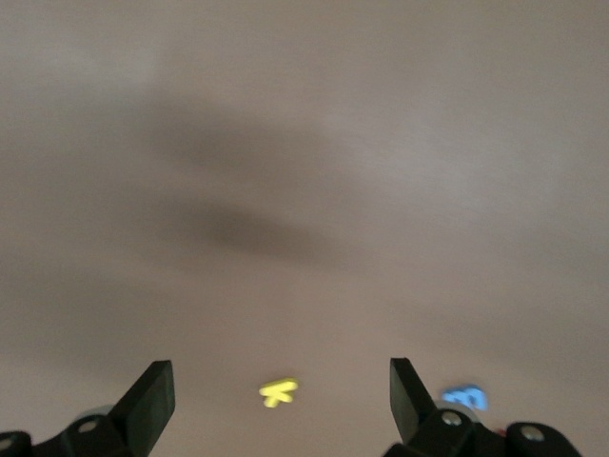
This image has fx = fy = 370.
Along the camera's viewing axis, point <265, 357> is 35.6 cm out.
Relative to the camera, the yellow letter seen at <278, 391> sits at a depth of 35.6 cm.
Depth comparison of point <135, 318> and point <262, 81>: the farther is point <135, 318>.
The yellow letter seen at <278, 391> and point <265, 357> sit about 3.6 cm from each other.
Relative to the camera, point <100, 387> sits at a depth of 37.3 cm.
